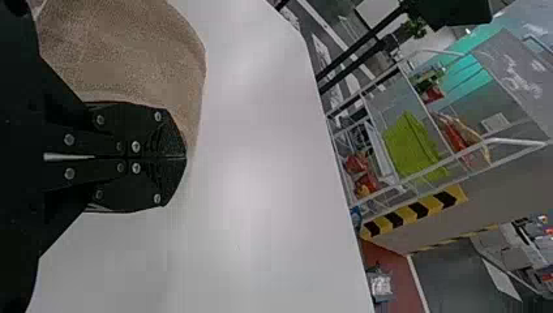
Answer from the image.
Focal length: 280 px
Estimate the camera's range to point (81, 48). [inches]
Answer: 9.2 inches.
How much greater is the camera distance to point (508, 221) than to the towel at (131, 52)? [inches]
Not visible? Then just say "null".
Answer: 75.8 inches.
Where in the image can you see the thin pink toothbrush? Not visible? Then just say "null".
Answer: null
